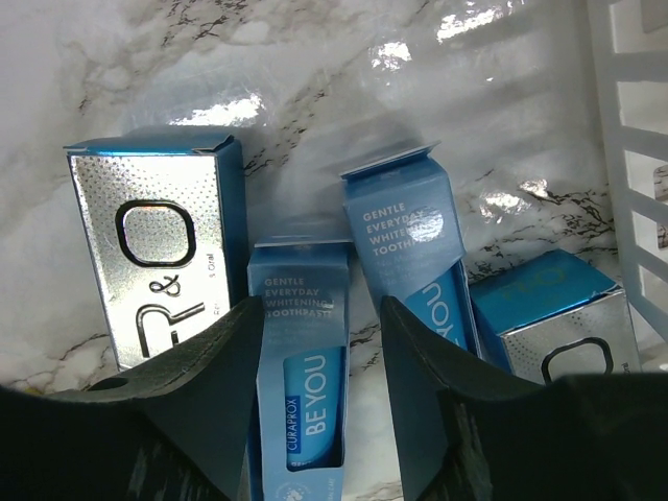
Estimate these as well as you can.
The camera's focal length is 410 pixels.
**Question:** How far away does the light blue box at x=303, y=366 sit from the point where this was shot (inches)? A rough figure will do. Don't use digits.
**Answer:** seven inches

**Question:** how far away is the spot at pixel x=644, y=37 from the camera in this shot
Report lengths in inches. A rough figure will do. Don't use digits.
**Answer:** six inches

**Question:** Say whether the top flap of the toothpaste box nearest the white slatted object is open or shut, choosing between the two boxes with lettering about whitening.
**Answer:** The top flap is sticking up, partly open.

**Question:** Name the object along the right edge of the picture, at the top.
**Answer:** A white slatted plastic basket

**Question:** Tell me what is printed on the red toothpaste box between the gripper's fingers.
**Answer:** That box is blue, not red; it says "Gentle everyday whitening toothpaste".

**Question:** what is distance of the spot at pixel x=291, y=17 to the camera
Report lengths in inches. A rough figure will do. Don't use digits.
**Answer:** six inches

**Question:** How much distance separates the camera from the spot at pixel x=255, y=352 (inches)? A rough figure will do. Don't use digits.
**Answer:** five inches

